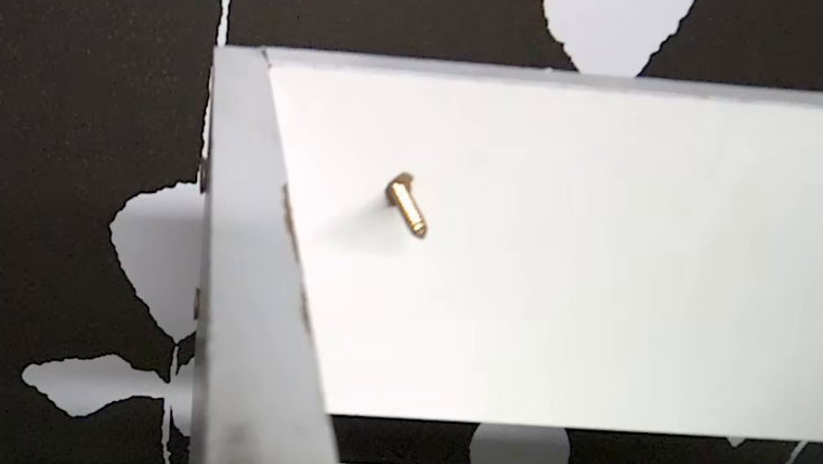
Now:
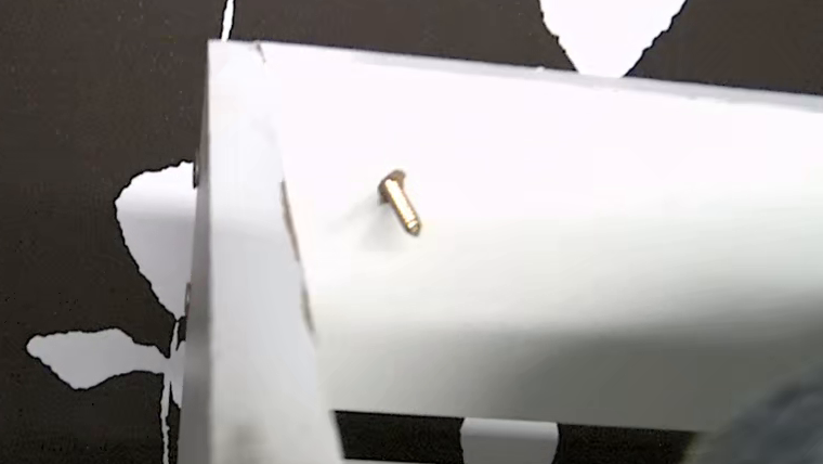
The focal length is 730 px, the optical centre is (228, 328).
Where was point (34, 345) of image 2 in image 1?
[29, 373]
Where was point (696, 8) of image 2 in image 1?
[705, 9]
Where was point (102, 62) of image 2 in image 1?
[93, 82]
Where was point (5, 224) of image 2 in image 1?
out of view
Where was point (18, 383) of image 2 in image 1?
[14, 412]
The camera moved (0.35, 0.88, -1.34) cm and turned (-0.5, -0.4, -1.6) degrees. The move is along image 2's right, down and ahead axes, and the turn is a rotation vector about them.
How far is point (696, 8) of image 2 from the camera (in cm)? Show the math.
In image 1: (705, 9)
Lens distortion: small, but non-square pixels can throw off triangulation
Estimated depth ≈ 36.0 cm
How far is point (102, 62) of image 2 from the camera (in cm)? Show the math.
In image 1: (93, 82)
Lens distortion: small, but non-square pixels can throw off triangulation
Estimated depth ≈ 37.2 cm
